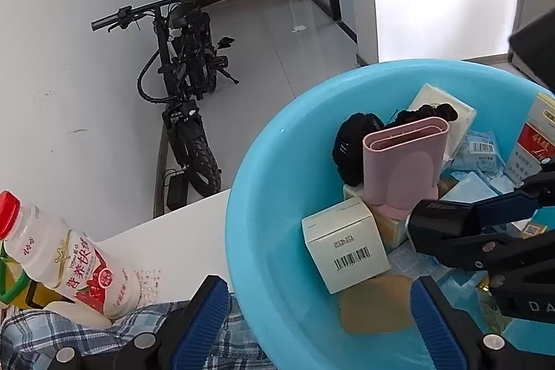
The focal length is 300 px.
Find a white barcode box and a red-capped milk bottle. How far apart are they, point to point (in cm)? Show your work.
White barcode box: pixel (345, 244), depth: about 21.4 cm
Red-capped milk bottle: pixel (69, 261), depth: about 19.5 cm
Gap across the image: about 24.0 cm
Depth gap = 21.4 - 19.5 = 1.9 cm
Distance = sqrt(gap across the image^2 + depth gap^2) = sqrt(24.0^2 + 1.9^2) = 24.1 cm
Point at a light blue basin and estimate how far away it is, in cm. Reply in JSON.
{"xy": [271, 212], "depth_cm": 19.7}
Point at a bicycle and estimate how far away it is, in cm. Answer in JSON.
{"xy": [182, 88], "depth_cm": 113.0}
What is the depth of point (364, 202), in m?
0.23
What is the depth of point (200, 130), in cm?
110.5
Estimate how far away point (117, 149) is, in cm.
105.6
